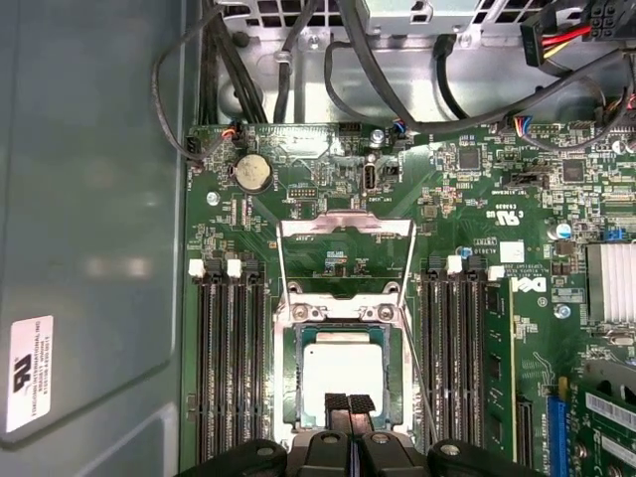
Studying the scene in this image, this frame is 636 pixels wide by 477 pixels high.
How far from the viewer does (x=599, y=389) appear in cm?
17.9

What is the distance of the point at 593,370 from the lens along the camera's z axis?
18.4 cm

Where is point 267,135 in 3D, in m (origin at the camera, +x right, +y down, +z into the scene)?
(-0.029, -0.063, 0.228)

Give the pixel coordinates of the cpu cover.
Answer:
(346, 226)

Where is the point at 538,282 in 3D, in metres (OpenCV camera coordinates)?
(0.122, 0.022, 0.216)

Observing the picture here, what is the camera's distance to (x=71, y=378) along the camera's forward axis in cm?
13.1

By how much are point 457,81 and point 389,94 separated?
86mm

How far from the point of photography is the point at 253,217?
0.740ft

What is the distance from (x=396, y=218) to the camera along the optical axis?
0.22 metres

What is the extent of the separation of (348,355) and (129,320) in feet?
0.36

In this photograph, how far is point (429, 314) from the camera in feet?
0.71

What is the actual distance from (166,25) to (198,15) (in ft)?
0.12

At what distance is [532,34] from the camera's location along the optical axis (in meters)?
0.18

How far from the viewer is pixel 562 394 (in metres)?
0.20

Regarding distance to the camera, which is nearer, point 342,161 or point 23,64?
point 23,64

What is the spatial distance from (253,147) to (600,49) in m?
0.22

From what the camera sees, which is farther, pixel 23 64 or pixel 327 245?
pixel 327 245

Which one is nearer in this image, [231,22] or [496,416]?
[496,416]
